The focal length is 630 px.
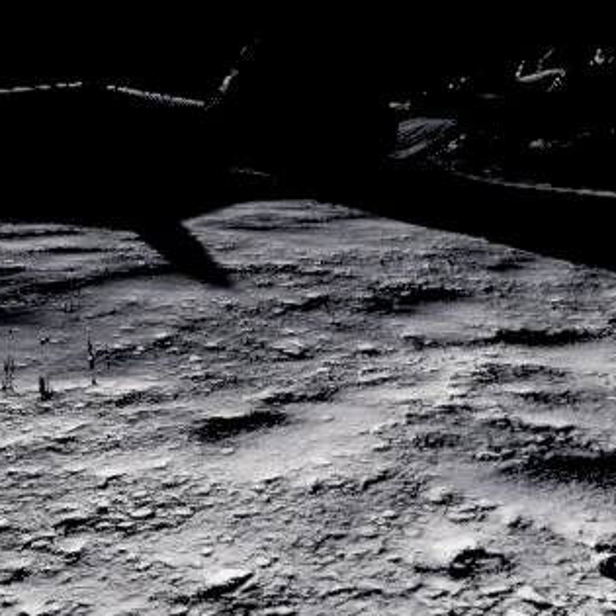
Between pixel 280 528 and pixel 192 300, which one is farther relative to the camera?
pixel 192 300

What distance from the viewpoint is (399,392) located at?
281cm

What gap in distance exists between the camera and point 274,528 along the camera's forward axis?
153 cm

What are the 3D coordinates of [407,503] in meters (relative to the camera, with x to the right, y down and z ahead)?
(0.27, 0.55, 1.73)

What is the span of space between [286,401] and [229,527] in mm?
1157

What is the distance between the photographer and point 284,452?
2.06 metres

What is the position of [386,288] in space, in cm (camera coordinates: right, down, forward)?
(58, -12, 499)

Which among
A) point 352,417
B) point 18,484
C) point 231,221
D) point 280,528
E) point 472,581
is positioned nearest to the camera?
point 472,581

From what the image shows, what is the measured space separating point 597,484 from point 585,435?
1.47ft

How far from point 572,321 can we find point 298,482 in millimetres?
3099

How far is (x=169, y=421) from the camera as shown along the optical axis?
2409mm

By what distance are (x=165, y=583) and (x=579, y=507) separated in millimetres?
1183

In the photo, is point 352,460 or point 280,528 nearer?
point 280,528

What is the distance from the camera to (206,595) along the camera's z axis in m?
1.24

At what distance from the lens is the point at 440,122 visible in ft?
226

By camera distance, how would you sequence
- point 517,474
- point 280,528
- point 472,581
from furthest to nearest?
1. point 517,474
2. point 280,528
3. point 472,581

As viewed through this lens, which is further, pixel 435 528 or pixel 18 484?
pixel 18 484

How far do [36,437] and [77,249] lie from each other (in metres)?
3.99

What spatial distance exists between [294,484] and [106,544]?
587mm

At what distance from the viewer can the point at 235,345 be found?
12.1 feet

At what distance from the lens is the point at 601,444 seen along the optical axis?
2.29m

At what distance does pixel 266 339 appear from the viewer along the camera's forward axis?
3.79 meters

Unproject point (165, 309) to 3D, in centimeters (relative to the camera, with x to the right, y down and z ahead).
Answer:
(-99, 3, 425)
